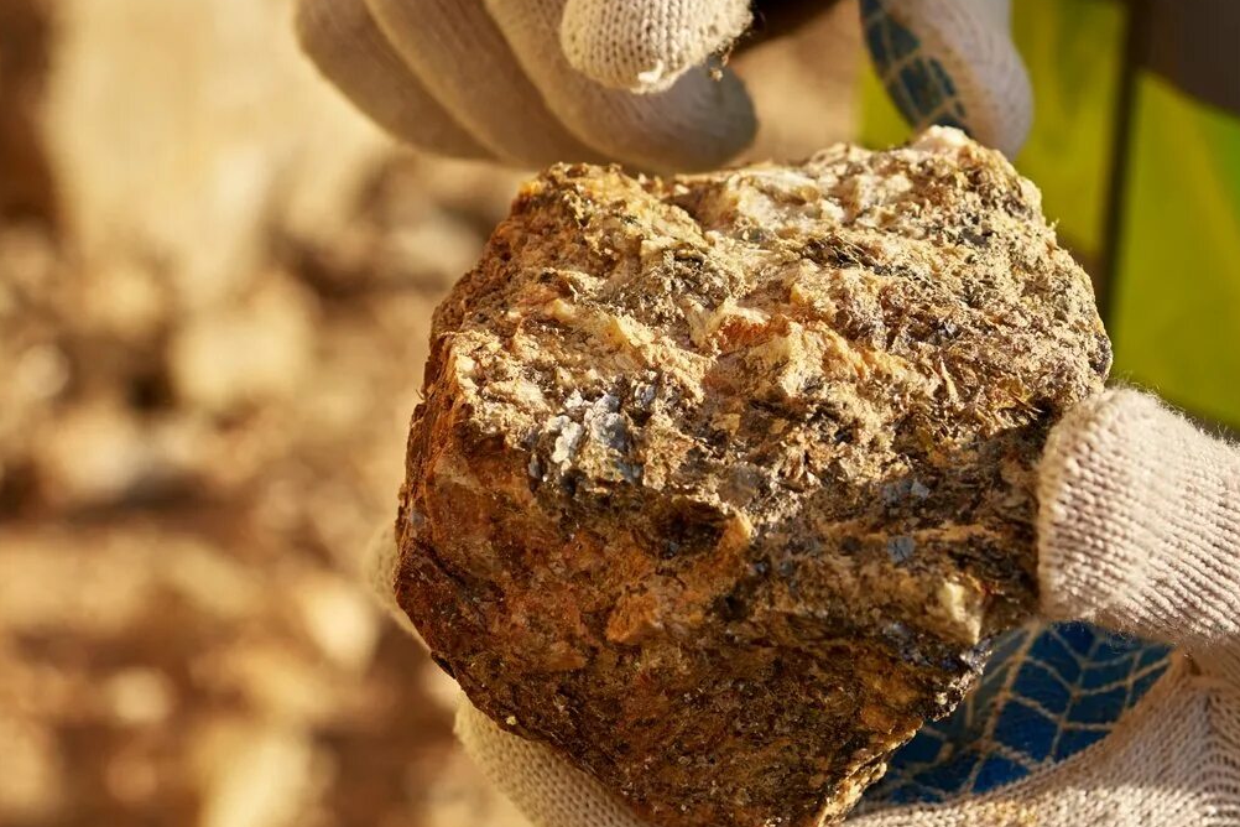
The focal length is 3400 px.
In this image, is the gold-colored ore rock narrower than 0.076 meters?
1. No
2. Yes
1. No
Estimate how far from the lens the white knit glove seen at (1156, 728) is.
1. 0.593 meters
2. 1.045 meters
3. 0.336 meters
1. 0.593 meters
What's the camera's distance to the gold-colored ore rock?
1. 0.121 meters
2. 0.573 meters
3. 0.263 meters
2. 0.573 meters
